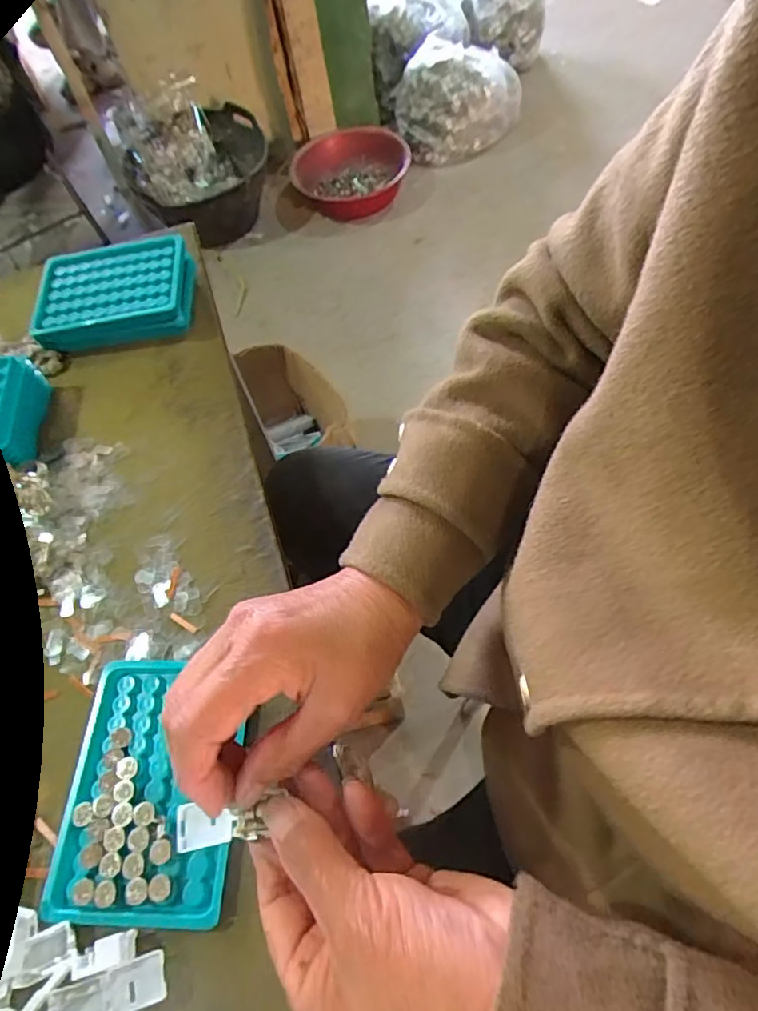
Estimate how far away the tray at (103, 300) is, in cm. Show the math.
Endpoints: (32, 310), (196, 282)
Actual size ≈ 14.9 cm
Size in pixels = √((196 − 32)² + (310 − 282)²) = 166 px
Focal length ≈ 560 px
Distance from the camera = focal length × actual size ÷ size in pixels = 560 × 14.9 ÷ 166 = 50.3 cm
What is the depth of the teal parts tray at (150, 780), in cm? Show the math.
Endpoints: (158, 660), (128, 929)
Actual size ≈ 14.9 cm
Size in pixels = √((158 − 128)² + (929 − 660)²) = 271 px
Distance from the camera = focal length × actual size ÷ size in pixels = 560 × 14.9 ÷ 271 = 30.8 cm
